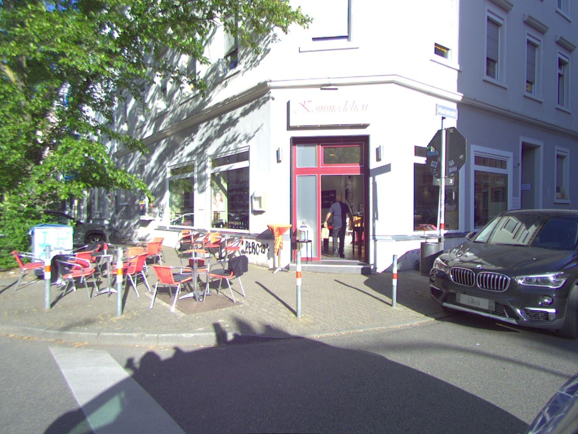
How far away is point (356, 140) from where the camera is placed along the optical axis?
29.8 feet

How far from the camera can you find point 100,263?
9.63 meters

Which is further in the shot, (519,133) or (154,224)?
(154,224)

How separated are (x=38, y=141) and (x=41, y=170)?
5.55ft

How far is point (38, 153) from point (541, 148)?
641 inches

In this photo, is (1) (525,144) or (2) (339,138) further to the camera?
(1) (525,144)

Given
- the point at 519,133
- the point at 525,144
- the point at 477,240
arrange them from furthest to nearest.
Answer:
the point at 525,144 → the point at 519,133 → the point at 477,240

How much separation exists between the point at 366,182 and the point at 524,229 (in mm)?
3503

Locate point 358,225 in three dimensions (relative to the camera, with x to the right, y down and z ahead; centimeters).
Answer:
(210, 24, 1083)

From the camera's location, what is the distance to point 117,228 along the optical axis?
63.7ft

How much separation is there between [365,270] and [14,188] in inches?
342

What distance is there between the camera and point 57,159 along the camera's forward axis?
293 inches

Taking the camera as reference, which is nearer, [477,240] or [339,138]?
[477,240]

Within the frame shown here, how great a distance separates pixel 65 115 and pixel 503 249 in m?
9.95

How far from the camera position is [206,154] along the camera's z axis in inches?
462

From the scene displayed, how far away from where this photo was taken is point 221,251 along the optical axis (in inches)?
431

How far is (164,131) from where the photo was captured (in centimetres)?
1417

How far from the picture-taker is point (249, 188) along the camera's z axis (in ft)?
31.9

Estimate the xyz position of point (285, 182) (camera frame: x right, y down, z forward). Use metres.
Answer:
(-0.08, -0.83, 9.05)

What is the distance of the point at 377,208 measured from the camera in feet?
28.8

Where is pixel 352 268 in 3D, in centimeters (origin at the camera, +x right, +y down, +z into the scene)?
(149, 118, 853)

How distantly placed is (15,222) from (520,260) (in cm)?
1025

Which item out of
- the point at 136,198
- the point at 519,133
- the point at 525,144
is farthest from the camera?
the point at 136,198
